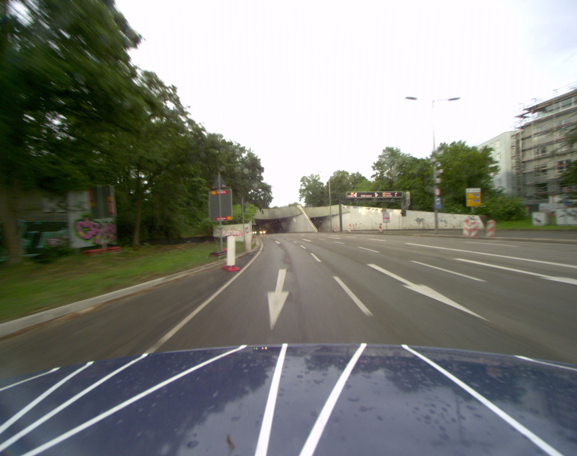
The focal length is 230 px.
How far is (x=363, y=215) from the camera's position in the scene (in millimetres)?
56591

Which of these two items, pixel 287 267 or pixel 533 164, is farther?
pixel 533 164

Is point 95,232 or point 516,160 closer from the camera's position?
point 95,232

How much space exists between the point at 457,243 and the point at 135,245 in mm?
20369

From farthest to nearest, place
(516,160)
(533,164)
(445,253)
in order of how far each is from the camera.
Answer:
(516,160) > (533,164) > (445,253)

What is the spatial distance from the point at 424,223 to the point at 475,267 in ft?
114

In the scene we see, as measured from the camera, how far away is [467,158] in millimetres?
33153

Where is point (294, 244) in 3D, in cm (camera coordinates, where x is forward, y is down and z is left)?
(1925, 133, -48)

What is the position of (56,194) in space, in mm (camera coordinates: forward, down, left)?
(13391, -1974, 13548)

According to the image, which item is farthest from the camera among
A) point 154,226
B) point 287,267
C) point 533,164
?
point 533,164

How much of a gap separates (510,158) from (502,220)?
2812 cm

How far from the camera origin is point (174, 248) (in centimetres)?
1778

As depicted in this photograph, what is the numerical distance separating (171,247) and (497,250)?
2000 cm

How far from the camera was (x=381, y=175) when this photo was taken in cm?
5275

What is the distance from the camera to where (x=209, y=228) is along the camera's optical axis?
2284 centimetres

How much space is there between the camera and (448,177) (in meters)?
33.5

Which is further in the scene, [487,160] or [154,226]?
[487,160]

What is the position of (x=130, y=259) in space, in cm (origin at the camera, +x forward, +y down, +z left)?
(1138, 155, 782)

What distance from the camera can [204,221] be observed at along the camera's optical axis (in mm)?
26435

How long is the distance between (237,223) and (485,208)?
30.7m

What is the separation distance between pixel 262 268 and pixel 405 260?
5610mm

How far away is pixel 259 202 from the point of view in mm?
59978

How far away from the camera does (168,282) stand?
6861 millimetres
